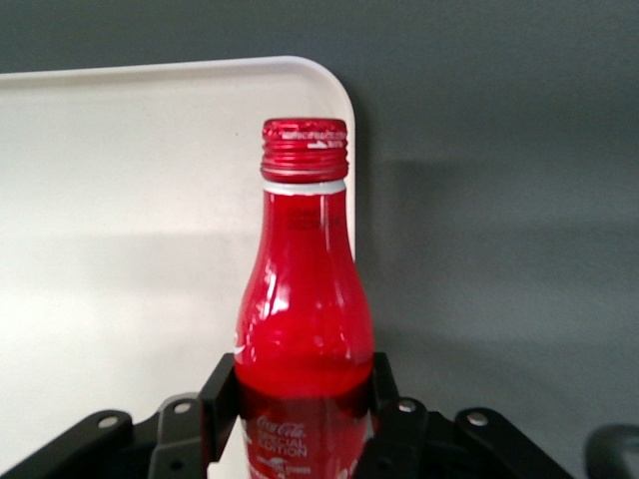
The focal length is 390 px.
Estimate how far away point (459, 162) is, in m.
0.197
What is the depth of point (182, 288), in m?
0.222
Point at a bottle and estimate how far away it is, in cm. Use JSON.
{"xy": [305, 328], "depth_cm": 11.6}
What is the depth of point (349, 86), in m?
0.201
